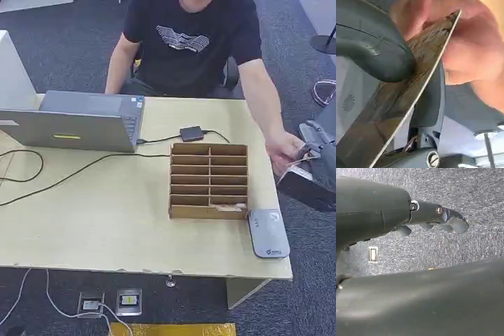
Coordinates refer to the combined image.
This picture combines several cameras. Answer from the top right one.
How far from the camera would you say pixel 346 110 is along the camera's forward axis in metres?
1.328

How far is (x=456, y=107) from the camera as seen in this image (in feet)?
9.434

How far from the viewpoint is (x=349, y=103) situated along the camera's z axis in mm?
1339

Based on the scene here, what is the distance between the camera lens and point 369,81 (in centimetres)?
139.3

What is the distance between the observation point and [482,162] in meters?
4.783

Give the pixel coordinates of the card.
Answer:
(403, 92)
